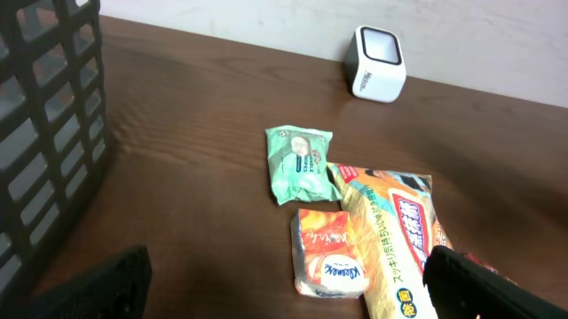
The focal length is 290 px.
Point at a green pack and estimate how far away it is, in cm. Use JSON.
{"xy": [298, 145], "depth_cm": 31.8}
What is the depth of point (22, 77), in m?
0.129
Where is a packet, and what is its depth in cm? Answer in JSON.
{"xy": [387, 196], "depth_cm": 26.4}
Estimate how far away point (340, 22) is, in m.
0.543
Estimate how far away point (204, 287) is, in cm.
22.0
